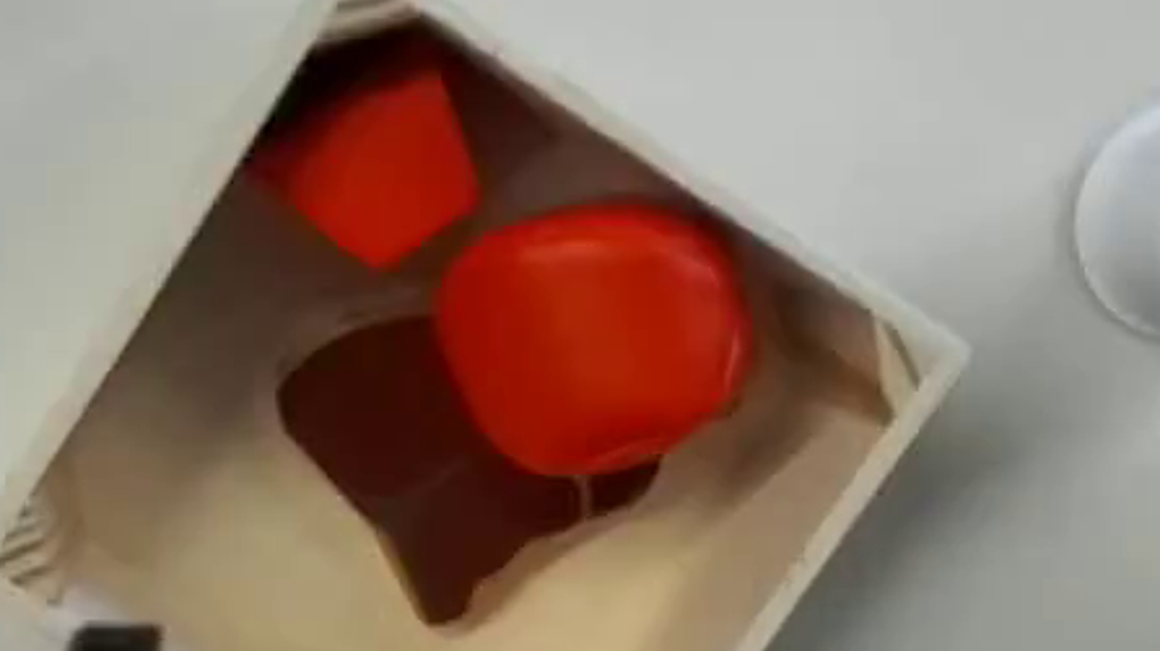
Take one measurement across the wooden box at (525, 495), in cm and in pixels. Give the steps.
Physical size ≈ 13.9 cm
Edge pixels: (171, 264), (759, 649)
Apparent size = √((759 − 171)² + (649 − 264)²) = 703 px
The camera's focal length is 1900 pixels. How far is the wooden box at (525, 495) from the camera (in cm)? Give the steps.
Depth = focal length × physical size / apparent size = 1900 × 13.9 / 703 = 37.6 cm
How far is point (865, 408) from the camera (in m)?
0.352
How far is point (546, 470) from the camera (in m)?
0.350
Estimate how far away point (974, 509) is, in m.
0.404
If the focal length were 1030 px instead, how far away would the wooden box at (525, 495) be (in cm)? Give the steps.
Depth = focal length × physical size / apparent size = 1030 × 13.9 / 703 = 20.4 cm
